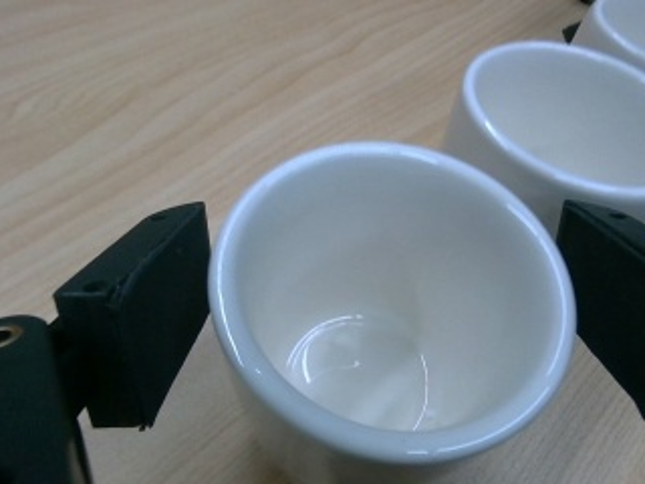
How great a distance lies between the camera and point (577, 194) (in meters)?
0.09

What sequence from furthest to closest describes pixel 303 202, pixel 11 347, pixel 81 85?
1. pixel 81 85
2. pixel 303 202
3. pixel 11 347

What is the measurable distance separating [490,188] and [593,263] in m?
0.02

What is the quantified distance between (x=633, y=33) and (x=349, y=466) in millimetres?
180

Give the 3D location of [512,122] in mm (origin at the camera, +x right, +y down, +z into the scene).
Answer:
(61, -38, 135)

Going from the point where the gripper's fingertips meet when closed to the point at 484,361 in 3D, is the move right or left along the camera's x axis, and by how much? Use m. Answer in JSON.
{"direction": "right", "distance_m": 0.023}

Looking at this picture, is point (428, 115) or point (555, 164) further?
point (428, 115)

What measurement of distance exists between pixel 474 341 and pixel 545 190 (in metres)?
0.04

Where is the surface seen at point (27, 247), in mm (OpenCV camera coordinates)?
(-101, 2, 159)

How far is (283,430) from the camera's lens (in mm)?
65

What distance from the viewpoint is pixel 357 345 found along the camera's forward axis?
13.6 cm

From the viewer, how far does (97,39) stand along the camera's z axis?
0.24m

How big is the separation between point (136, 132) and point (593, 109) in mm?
177

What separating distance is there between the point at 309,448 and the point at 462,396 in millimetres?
56

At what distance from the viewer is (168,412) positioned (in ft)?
0.42

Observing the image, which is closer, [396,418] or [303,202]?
[303,202]

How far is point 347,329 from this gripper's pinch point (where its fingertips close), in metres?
0.04

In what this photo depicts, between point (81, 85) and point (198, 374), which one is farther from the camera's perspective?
point (81, 85)

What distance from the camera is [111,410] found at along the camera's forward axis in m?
0.07

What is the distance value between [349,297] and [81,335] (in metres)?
0.07

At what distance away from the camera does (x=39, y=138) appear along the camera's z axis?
0.626 feet

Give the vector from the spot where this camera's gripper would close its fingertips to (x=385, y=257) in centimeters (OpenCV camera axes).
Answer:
(0.3, 0.8, 0.5)

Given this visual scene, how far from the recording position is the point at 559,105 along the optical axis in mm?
131

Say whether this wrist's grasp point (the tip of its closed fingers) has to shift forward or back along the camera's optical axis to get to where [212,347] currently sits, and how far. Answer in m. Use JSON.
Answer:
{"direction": "forward", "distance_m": 0.032}

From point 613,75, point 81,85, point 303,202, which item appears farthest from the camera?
point 81,85

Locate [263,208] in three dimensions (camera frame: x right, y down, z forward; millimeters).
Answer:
(-11, -6, 85)

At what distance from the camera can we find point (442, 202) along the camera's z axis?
0.10 metres
